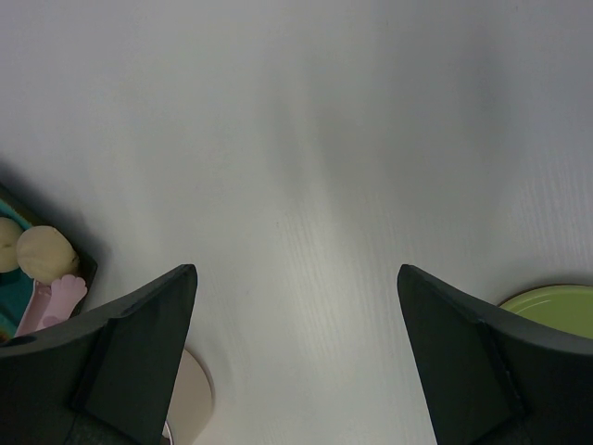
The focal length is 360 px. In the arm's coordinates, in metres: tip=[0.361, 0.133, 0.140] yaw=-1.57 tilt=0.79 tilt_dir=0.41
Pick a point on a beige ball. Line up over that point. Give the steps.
Beige ball: pixel (46, 257)
Going straight down, the gripper lands at: (361, 226)
Gap right in the picture ≈ -0.283 m
Gap up in the picture ≈ -0.038 m
Picture right, in the arm's axes = (cos(yaw), sin(yaw)) = (cos(-1.57), sin(-1.57)) = (0.001, -1.000)
Picture up, in the arm's axes = (-sin(yaw), cos(yaw)) = (1.000, 0.001)
Move = gap right * picture right + gap up * picture up = -0.283 * (0.001, -1.000) + (-0.038) * (1.000, 0.001) = (-0.038, 0.283) m
Target = tip + move = (0.361, 0.133) + (-0.038, 0.283) = (0.323, 0.416) m
Length of the move = sqrt((-0.038)^2 + 0.283^2) = 0.286 m
Lined up before moving (within 0.02 m)? 0.286 >= 0.02, so no
